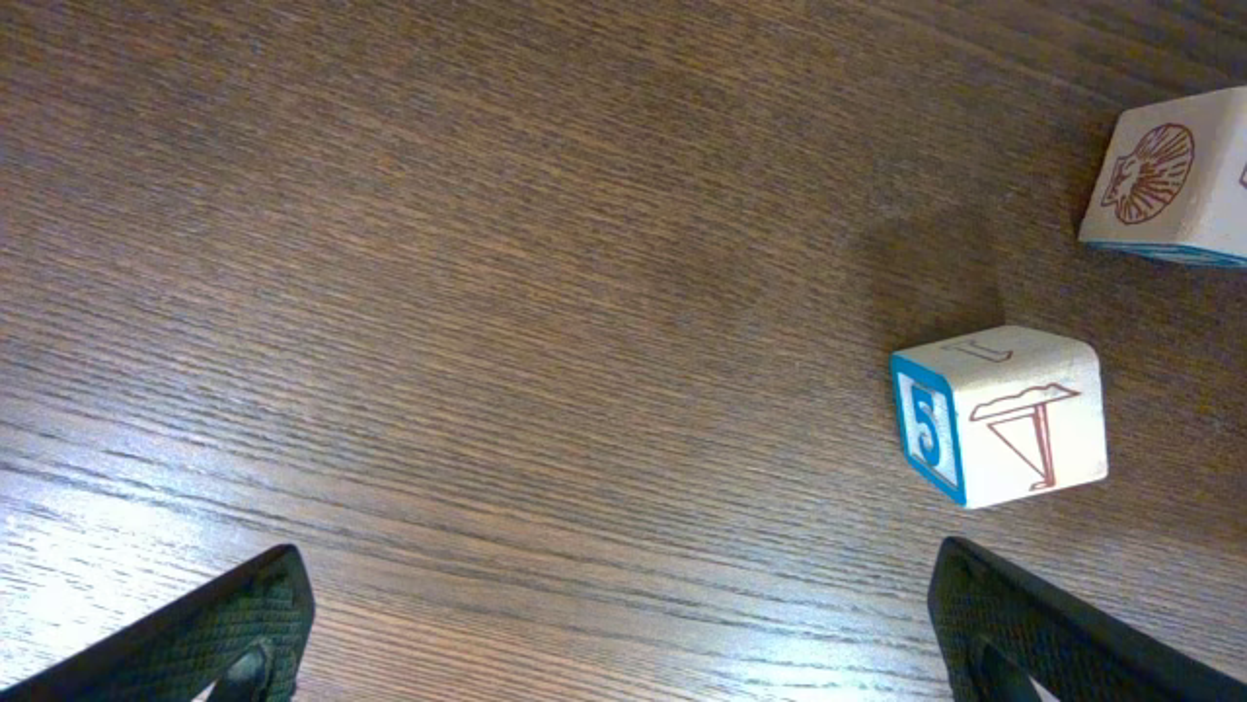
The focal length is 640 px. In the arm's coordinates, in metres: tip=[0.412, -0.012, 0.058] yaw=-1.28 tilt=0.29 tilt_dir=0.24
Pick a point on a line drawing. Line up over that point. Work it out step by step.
Line drawing: pixel (1016, 408)
Spot straight below the gripper: (618, 440)
Error right in the picture ~ 0.081 m
Error up in the picture ~ 0.016 m
Picture right, in the arm's axes = (cos(yaw), sin(yaw)) = (cos(-1.28), sin(-1.28)) = (0.287, -0.958)
Picture up, in the arm's axes = (-sin(yaw), cos(yaw)) = (0.958, 0.287)
Move = error right * picture right + error up * picture up = 0.081 * (0.287, -0.958) + 0.016 * (0.958, 0.287) = (0.039, -0.073) m
Target = tip + move = (0.412, -0.012) + (0.039, -0.073) = (0.451, -0.085) m
Distance to move = sqrt(0.039**2 + (-0.073)**2) = 0.083 m
Lined up before the move (within 0.02 m)? 0.083 >= 0.02, so no
